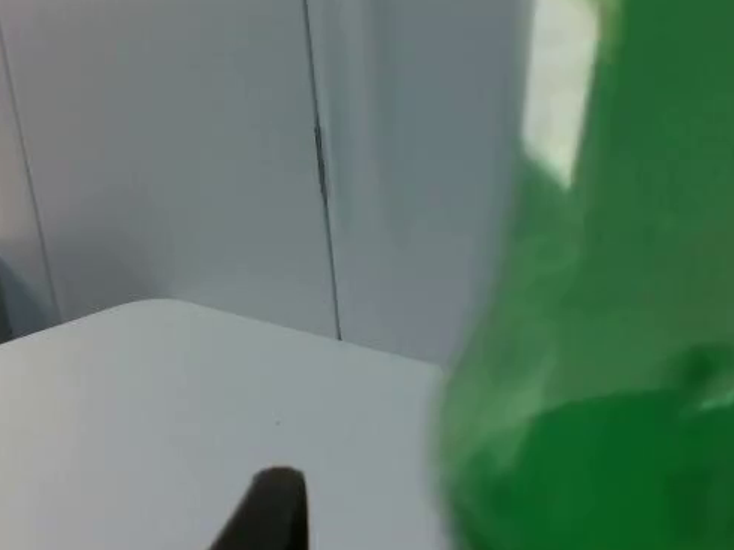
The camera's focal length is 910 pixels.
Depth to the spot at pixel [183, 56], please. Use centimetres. 63.0 cm
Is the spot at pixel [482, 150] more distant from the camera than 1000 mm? No
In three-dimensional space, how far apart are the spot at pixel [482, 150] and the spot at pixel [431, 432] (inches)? 5.9 in
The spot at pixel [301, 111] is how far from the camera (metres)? 0.564 m
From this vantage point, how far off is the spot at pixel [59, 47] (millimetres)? 737 mm
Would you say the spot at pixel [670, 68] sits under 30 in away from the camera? Yes
